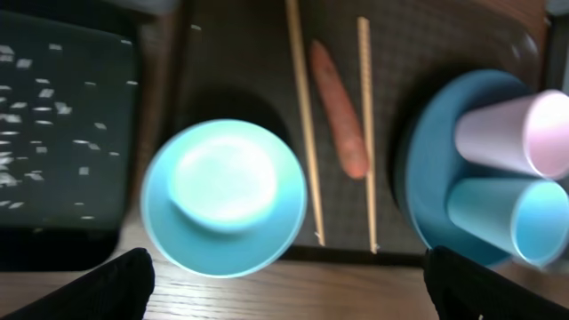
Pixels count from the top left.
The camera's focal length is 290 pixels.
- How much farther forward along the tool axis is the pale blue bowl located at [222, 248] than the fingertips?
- 11.2cm
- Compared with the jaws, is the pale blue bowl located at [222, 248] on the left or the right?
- left
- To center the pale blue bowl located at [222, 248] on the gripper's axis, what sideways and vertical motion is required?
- 5.3cm left, 9.9cm down
